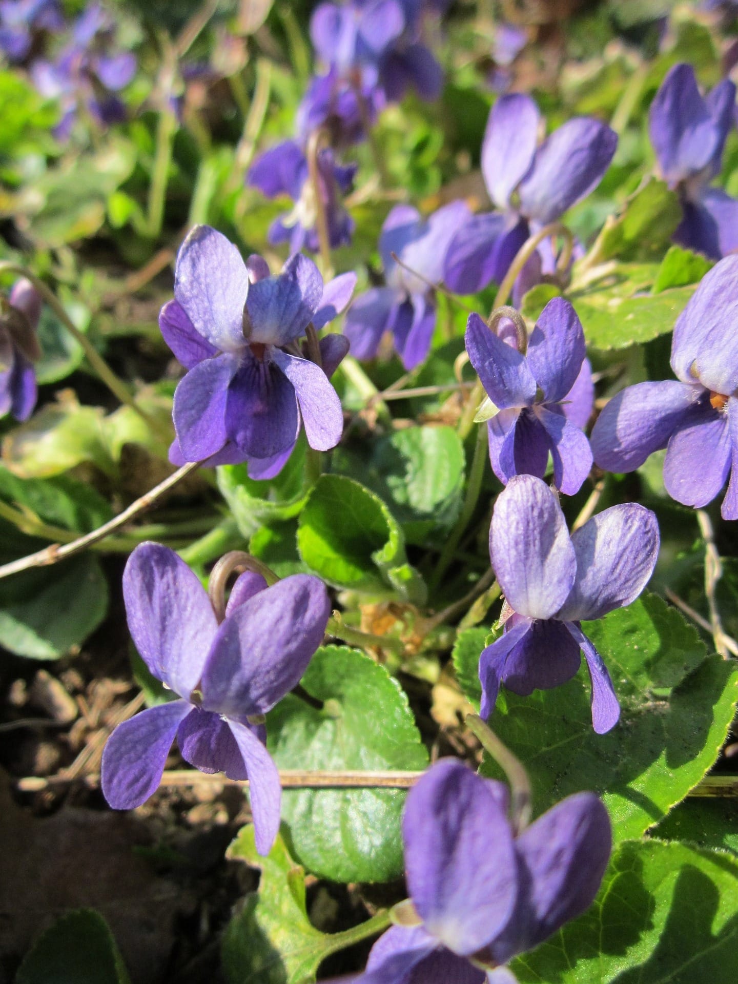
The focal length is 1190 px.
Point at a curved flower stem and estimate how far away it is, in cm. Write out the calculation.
Position in the image: (465, 509)
Opposite edges: (435, 590), (486, 426)
Size in pixels = sqrt((486 - 435)**2 + (590 - 426)**2) = 172 px
True size ~ 1.5 cm
Distance from the camera = focal length * true size / size in pixels = 1190 * 1.5 / 172 = 10.4 cm
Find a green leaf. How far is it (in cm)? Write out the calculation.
Position in the image: (345, 744)
Opposite edges: (344, 648), (349, 880)
Size in pixels = sqrt((349 - 344)**2 + (880 - 648)**2) = 232 px
True size ~ 2.0 cm
Distance from the camera = focal length * true size / size in pixels = 1190 * 2.0 / 232 = 10.3 cm
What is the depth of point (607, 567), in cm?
8.1
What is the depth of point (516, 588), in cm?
8.1
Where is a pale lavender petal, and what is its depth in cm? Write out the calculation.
Position in the image: (459, 857)
Opposite edges: (444, 759), (471, 954)
Size in pixels = sqrt((471 - 444)**2 + (954 - 759)**2) = 197 px
True size ~ 1.1 cm
Distance from the camera = focal length * true size / size in pixels = 1190 * 1.1 / 197 = 6.6 cm
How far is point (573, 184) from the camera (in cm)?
11.2
